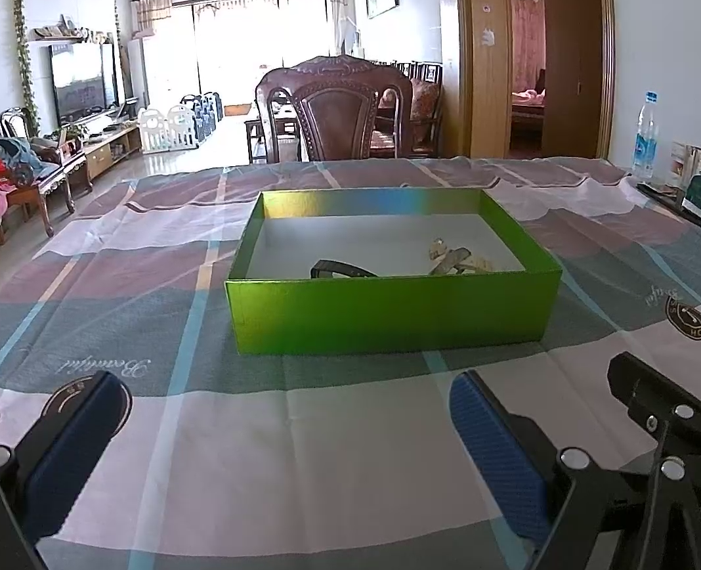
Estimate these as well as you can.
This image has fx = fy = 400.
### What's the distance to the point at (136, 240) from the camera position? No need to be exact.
51 centimetres.

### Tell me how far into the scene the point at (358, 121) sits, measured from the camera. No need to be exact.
The depth is 108 centimetres.

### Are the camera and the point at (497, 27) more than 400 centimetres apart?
No

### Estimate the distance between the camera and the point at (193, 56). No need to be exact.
The depth is 468 centimetres.

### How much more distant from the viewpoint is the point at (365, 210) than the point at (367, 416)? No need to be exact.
The point at (365, 210) sits 20 centimetres further back.

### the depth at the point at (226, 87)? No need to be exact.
Roughly 500 centimetres.

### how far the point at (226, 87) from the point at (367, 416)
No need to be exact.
roughly 578 centimetres

